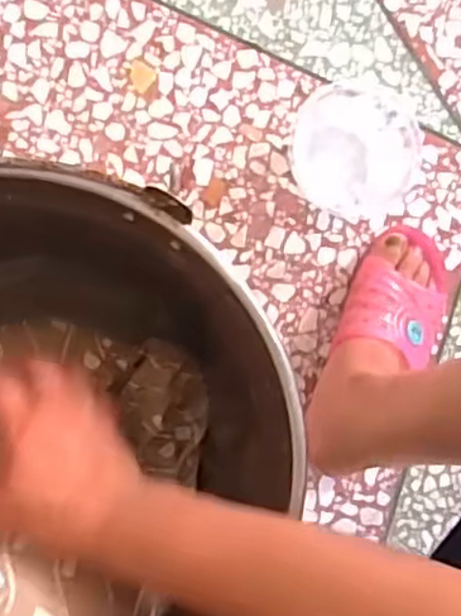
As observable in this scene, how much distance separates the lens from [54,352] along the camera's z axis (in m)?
0.552

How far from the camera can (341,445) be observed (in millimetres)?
608

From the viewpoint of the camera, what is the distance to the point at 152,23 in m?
0.700

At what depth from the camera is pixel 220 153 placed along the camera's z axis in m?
0.707

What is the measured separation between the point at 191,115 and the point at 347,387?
0.285m

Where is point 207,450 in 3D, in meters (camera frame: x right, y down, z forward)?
(-0.018, 0.115, 0.619)

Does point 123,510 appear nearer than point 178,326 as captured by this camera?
Yes

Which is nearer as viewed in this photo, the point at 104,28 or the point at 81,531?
the point at 81,531

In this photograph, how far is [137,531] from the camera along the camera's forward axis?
392mm

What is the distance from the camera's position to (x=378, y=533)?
2.370ft

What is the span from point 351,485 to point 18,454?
392 mm

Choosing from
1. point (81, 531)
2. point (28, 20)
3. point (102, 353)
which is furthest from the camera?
point (28, 20)

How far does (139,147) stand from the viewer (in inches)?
27.48

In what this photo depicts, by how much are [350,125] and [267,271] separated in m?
0.151

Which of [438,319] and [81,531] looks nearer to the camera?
[81,531]

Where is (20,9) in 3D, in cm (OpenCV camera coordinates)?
(-18.3, -26.0, 68.7)

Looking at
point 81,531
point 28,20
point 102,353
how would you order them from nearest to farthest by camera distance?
point 81,531 → point 102,353 → point 28,20

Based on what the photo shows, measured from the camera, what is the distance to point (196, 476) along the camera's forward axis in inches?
23.79

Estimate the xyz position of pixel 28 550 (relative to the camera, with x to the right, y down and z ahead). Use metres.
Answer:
(-0.112, 0.135, 0.429)

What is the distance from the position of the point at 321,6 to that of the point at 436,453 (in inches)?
16.76

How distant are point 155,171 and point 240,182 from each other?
3.05 inches

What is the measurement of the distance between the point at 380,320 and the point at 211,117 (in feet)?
0.791

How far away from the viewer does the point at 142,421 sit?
577 mm
